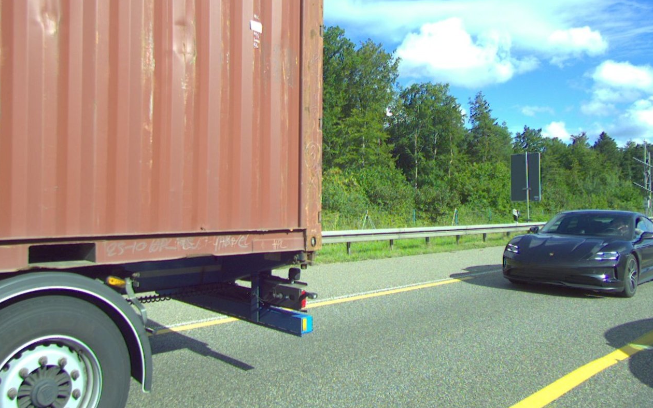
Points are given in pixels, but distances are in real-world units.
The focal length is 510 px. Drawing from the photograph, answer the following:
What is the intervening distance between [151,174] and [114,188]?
0.26 metres

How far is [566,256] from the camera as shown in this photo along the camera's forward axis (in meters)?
9.07

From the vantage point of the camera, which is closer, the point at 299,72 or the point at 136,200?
the point at 136,200

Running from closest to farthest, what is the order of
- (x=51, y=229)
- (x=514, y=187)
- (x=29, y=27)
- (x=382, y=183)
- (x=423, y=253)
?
(x=29, y=27), (x=51, y=229), (x=423, y=253), (x=514, y=187), (x=382, y=183)

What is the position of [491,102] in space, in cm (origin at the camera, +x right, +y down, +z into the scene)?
(2383, -1427, 7897)

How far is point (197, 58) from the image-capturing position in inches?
124

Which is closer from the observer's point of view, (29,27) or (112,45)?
(29,27)

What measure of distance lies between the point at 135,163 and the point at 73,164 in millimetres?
335

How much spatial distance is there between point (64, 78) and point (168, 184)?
822 mm

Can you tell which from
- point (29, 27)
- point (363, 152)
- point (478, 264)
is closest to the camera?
point (29, 27)

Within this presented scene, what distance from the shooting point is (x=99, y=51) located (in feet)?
8.81

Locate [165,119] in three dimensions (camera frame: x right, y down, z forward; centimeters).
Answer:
(-97, -49, 298)

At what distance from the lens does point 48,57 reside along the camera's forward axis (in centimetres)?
249

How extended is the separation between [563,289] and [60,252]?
28.5 feet

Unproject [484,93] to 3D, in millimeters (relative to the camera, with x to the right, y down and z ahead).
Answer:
(22153, -15191, 76638)

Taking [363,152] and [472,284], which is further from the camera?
[363,152]

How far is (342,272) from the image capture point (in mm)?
10973

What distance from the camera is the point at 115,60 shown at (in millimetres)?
2738

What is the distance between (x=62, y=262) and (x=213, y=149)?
3.90 feet

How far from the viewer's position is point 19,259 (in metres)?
2.52

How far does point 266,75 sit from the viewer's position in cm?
358

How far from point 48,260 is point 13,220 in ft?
2.44

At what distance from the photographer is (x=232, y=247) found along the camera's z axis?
3523 millimetres
